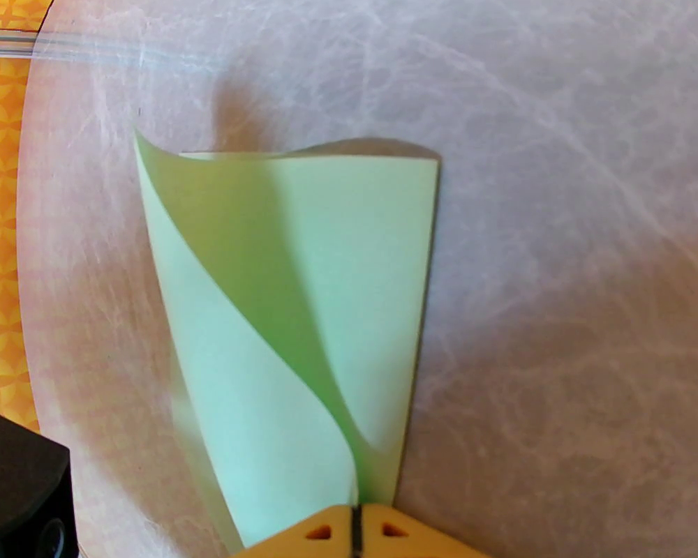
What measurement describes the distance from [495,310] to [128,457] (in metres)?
0.21

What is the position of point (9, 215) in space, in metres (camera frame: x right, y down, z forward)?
(-0.477, -0.089, 0.517)

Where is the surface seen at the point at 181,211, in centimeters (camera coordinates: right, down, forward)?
(-3.9, -1.6, 10.5)

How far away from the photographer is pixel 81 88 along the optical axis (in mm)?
238

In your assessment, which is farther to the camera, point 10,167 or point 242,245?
point 10,167

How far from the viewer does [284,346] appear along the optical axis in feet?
0.32

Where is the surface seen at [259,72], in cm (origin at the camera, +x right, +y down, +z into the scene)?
(-2.2, -5.1, 10.6)

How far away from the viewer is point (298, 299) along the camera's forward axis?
0.09 meters

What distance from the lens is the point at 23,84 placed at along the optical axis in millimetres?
510

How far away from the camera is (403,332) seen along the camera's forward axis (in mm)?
80

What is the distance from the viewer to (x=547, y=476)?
64 mm

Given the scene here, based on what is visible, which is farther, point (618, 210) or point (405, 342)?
point (405, 342)

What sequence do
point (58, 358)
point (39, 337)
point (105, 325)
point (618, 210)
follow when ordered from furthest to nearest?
point (39, 337)
point (58, 358)
point (105, 325)
point (618, 210)

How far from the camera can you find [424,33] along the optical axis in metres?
0.07

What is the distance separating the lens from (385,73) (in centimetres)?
8.0

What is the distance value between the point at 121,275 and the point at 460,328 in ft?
0.52

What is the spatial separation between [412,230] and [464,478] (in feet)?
0.14

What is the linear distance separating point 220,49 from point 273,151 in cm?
4.4

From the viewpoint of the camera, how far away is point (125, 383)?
0.19m

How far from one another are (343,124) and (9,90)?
0.69m

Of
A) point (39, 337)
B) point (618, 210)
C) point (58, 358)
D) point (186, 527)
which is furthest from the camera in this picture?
point (39, 337)

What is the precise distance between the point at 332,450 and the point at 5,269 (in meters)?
0.64

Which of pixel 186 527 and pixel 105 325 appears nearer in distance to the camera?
pixel 186 527
